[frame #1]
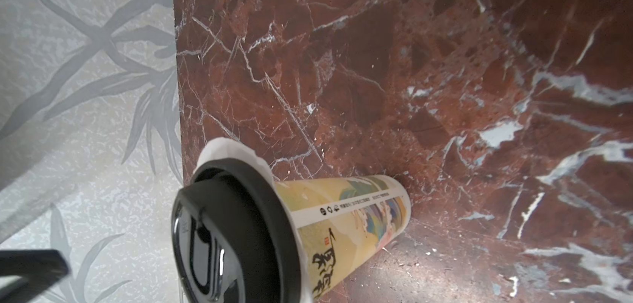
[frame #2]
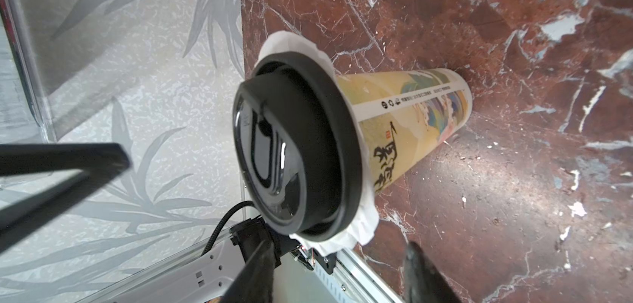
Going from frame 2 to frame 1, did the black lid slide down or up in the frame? down
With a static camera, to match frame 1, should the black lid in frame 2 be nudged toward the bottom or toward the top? toward the bottom
